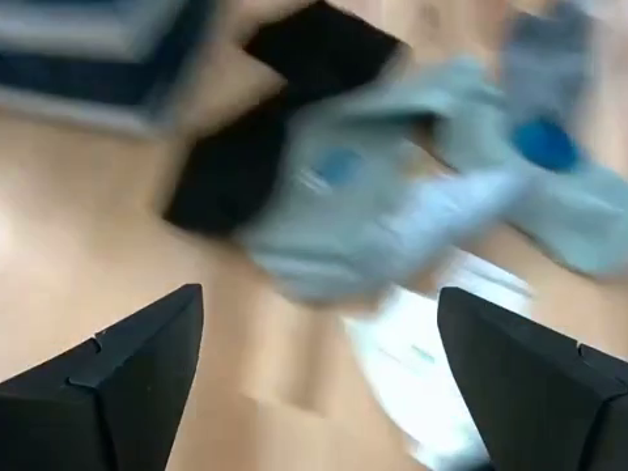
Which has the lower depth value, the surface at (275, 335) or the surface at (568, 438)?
the surface at (568, 438)

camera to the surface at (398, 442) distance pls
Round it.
around 10 inches

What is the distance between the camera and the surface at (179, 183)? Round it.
around 11 inches

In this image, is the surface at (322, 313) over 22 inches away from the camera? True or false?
false

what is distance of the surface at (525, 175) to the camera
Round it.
around 12 inches

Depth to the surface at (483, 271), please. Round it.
around 12 inches

